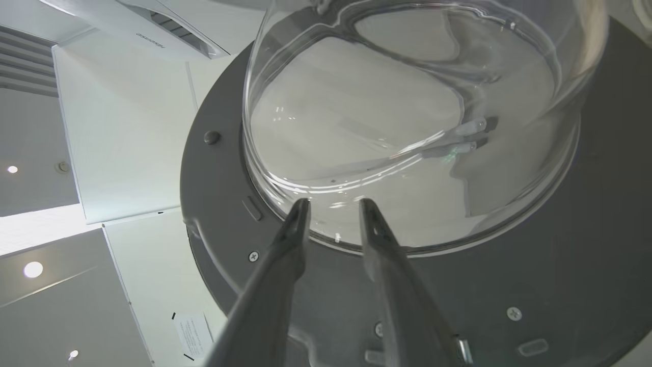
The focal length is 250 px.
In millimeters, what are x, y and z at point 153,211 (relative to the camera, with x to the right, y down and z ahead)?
(-409, 24, 590)

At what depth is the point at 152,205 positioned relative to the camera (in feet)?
1.927

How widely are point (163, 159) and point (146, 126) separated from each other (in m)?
0.082

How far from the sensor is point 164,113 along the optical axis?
0.567m

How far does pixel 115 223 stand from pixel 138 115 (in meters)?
0.284

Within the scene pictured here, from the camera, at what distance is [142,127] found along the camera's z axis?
560mm

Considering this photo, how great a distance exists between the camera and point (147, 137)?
1.843 feet

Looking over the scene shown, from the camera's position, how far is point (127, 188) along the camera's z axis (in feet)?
1.944

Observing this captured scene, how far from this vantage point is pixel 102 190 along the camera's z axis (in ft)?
2.007

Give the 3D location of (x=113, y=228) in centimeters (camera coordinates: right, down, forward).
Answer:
(-55.0, 6.9, 64.0)

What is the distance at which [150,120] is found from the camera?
0.557 metres

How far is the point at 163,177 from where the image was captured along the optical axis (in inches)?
22.57

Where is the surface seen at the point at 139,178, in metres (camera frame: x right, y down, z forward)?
(-0.437, -0.055, 0.581)

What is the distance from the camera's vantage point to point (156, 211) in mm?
589
